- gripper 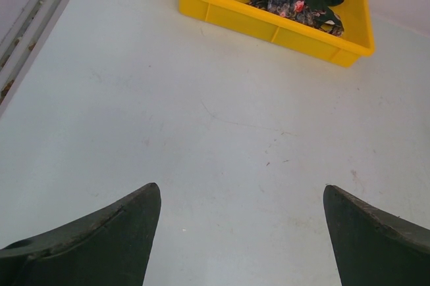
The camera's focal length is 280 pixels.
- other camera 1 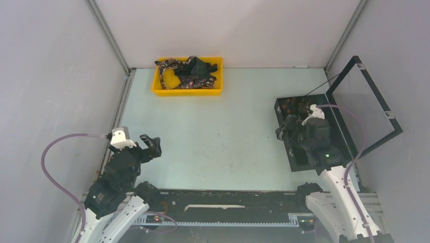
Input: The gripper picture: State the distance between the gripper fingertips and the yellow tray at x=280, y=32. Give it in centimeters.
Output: 43.4 centimetres
